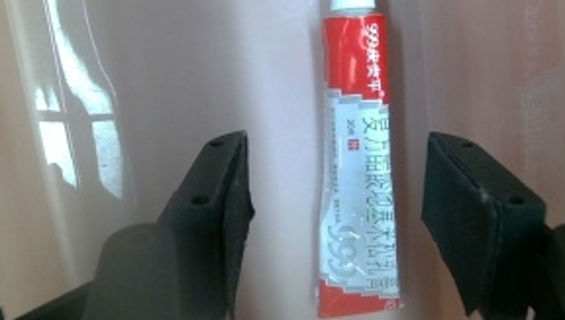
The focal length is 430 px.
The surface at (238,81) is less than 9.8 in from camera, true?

yep

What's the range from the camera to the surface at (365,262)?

6.2 in

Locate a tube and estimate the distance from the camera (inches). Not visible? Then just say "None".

(359,169), 5.8 in

